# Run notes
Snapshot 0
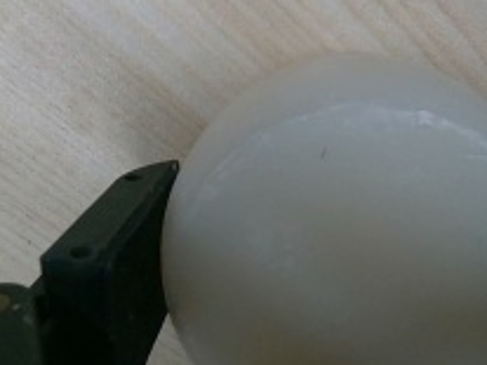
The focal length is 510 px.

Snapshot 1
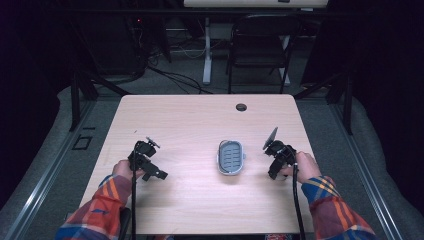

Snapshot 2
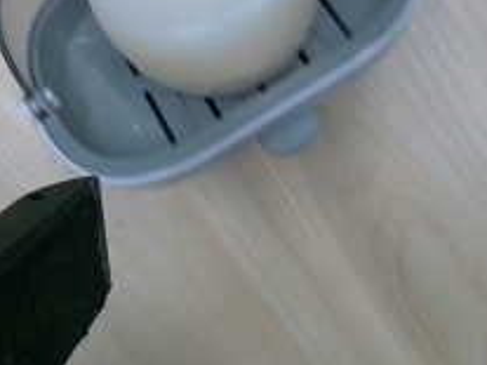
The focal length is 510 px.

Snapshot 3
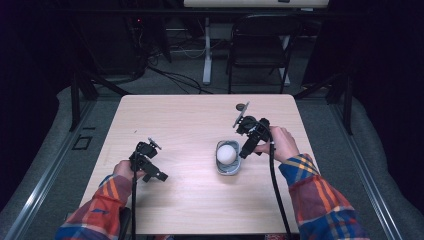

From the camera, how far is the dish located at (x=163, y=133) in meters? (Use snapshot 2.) Estimated at 0.203 meters.
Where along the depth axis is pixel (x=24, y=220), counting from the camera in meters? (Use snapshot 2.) 0.079 meters, roughly.
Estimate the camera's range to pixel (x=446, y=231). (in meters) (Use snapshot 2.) Around 0.215 meters.
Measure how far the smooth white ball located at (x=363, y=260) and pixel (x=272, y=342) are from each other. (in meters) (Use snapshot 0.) Roughly 0.020 meters in a straight line.
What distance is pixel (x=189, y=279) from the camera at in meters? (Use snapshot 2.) Approximately 0.217 meters.
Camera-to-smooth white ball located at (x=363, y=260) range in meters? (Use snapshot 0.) About 0.074 meters.
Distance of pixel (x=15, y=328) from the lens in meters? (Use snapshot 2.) 0.070 meters, roughly.
